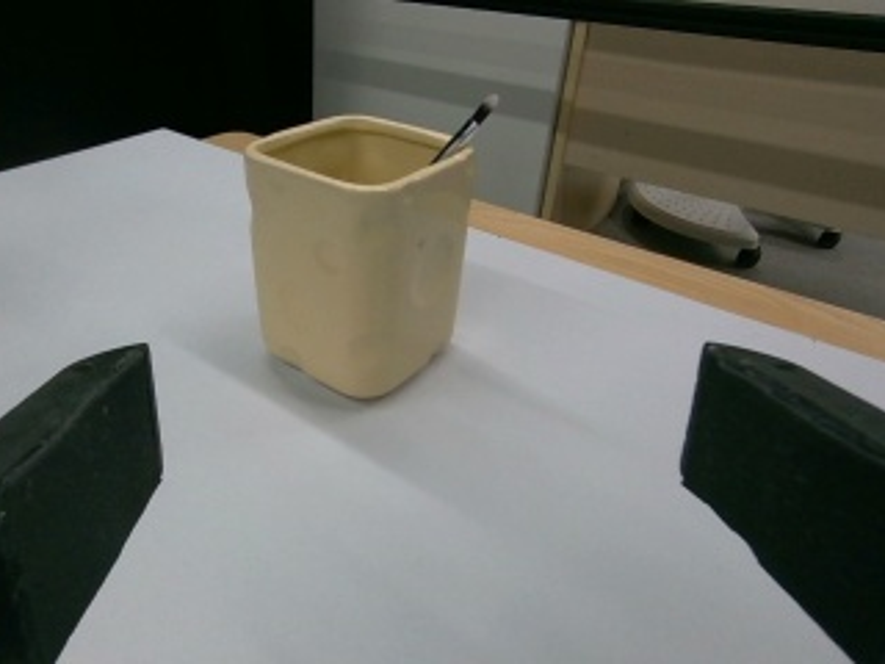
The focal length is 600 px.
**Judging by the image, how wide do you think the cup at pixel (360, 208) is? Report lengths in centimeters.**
I'd say 10 centimeters.

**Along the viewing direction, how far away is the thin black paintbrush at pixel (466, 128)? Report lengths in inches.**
Close to 10 inches.

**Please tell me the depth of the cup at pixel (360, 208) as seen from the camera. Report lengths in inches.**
About 9 inches from the camera.

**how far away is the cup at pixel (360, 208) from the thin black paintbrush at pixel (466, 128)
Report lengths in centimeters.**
Approximately 7 centimeters.

